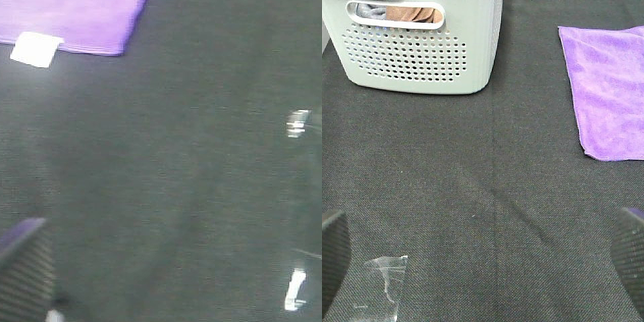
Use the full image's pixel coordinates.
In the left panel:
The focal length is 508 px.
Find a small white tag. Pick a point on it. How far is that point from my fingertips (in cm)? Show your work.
Where the fingertips would meet: pixel (232, 252), depth ≈ 12.0 cm
Small white tag: pixel (36, 48), depth ≈ 41.9 cm
Ahead = object depth − fingertip depth = 41.9 − 12.0 = 29.9 cm
Right of the fingertips ≈ -16.0 cm
Down from the fingertips ≈ -9.0 cm
Distance = √(ahead² + right² + down²) = √(29.9² + (-16.0)² + (-9.0)²) = 35.1 cm
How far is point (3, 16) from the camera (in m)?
0.44
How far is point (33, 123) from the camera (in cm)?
38.0
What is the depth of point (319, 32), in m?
0.44
